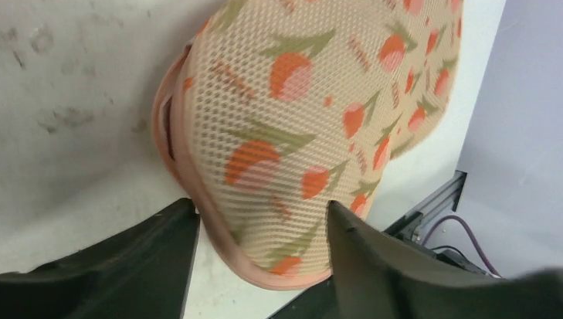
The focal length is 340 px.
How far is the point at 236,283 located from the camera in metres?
0.27

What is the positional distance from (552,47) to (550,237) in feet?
1.10

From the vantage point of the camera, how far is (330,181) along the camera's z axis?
0.18m

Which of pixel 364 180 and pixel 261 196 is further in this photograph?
pixel 364 180

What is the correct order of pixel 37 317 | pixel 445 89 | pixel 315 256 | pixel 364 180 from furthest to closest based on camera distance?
pixel 445 89 > pixel 364 180 > pixel 315 256 > pixel 37 317

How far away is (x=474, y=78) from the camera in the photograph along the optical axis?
546 mm

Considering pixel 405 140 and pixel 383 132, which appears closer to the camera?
pixel 383 132

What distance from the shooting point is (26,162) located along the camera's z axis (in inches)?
5.41

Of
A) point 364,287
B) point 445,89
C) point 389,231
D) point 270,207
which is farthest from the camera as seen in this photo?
point 389,231

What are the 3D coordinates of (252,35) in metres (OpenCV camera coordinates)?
(-0.012, -0.052, 0.141)

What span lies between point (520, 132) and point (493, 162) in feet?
0.24

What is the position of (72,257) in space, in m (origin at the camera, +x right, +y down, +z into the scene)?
(-0.051, 0.024, 0.079)

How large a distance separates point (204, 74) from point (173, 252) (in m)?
0.07

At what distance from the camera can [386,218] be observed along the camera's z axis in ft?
1.54

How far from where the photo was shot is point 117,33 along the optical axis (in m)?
0.15

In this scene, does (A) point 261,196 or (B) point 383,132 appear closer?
(A) point 261,196

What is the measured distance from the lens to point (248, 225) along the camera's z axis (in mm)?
153

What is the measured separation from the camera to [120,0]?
0.475 feet

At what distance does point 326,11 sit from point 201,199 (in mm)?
108

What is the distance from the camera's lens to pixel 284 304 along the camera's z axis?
339mm

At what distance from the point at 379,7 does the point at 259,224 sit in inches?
5.47

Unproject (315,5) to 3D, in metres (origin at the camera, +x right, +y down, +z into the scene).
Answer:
(0.016, -0.073, 0.160)

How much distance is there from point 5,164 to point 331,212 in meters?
0.14
